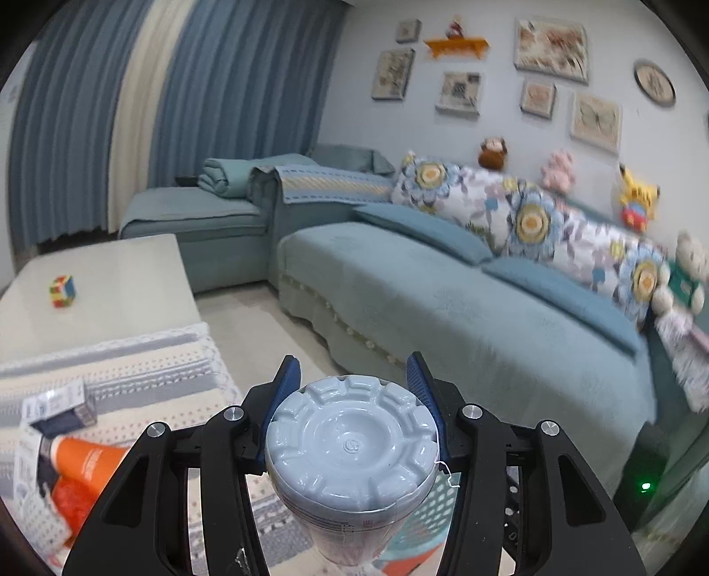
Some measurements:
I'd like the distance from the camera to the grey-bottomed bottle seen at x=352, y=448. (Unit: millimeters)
74 mm
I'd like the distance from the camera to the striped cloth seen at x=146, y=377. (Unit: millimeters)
302 mm
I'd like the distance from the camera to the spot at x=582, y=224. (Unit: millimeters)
773 mm
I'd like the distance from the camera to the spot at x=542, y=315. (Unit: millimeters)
666 mm
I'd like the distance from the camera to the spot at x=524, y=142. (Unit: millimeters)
1074 mm
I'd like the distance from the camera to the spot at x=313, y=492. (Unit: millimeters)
61 mm
